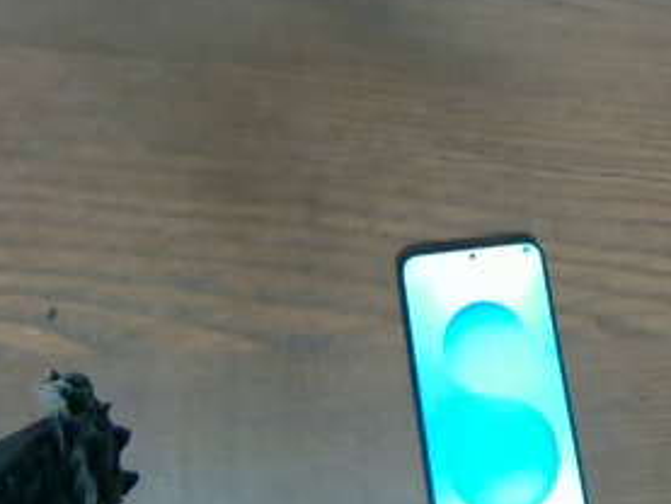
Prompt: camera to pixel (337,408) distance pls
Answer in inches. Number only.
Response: 14.9

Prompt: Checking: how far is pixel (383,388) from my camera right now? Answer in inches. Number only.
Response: 15.0

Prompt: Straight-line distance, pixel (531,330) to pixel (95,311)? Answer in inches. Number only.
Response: 7.9

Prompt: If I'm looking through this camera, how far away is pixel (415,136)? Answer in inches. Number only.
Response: 16.0

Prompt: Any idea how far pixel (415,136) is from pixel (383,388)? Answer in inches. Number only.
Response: 5.0

